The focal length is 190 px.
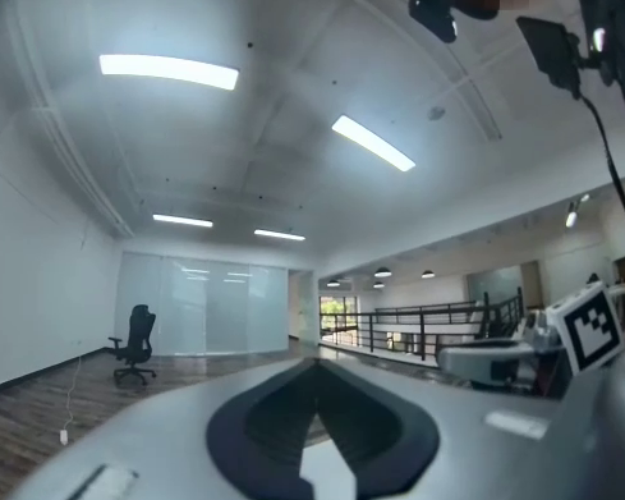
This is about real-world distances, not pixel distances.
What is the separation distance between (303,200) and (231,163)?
5.896ft

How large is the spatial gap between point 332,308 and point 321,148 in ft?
13.01

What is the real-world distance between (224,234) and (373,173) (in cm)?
371.5

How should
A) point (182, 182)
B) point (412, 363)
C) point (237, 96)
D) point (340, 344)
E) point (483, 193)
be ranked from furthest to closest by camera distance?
point (340, 344) > point (182, 182) > point (412, 363) > point (483, 193) > point (237, 96)

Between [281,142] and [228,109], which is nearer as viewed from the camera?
[228,109]

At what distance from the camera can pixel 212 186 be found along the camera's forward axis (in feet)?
11.98

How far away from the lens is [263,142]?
2.82 m

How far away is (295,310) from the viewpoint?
18.497ft

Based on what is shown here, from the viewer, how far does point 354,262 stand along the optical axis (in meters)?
4.55

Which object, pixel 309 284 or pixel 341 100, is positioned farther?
pixel 309 284

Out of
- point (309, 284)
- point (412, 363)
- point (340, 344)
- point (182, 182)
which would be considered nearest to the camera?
point (412, 363)

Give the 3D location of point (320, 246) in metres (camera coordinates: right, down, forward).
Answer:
(0.229, -0.120, 5.760)

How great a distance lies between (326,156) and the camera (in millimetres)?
3184

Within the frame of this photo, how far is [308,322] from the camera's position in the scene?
5.31m

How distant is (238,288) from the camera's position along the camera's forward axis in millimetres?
4466

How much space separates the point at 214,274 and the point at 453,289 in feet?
19.17

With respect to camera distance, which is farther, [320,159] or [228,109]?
[320,159]

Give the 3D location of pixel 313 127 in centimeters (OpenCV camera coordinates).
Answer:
(2.2, -180.3, 261.2)

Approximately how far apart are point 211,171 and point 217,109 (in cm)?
137.2

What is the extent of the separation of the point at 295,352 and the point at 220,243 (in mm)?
3252

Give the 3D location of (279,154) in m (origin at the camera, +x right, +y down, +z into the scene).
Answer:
(-0.550, -1.618, 3.082)

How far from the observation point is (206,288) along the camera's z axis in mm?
4084

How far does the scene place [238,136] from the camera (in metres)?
2.64
